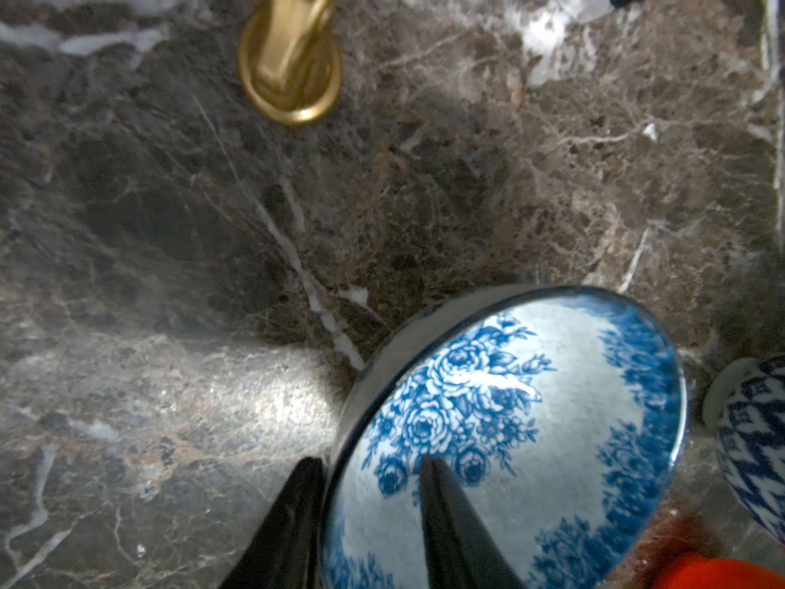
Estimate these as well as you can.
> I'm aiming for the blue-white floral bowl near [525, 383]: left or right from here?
Right.
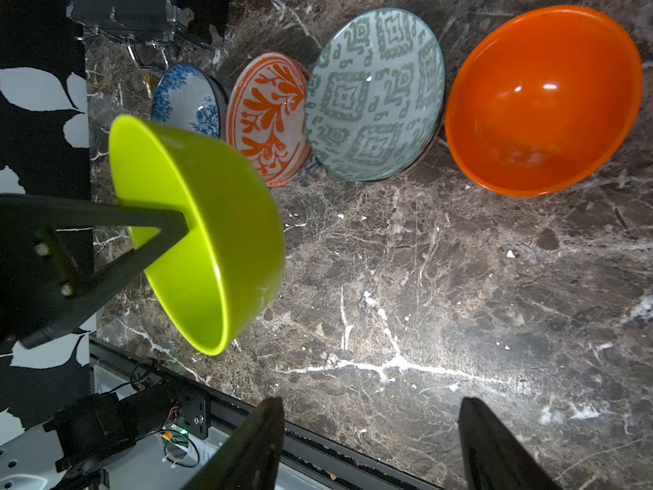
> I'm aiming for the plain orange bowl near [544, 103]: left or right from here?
Right.
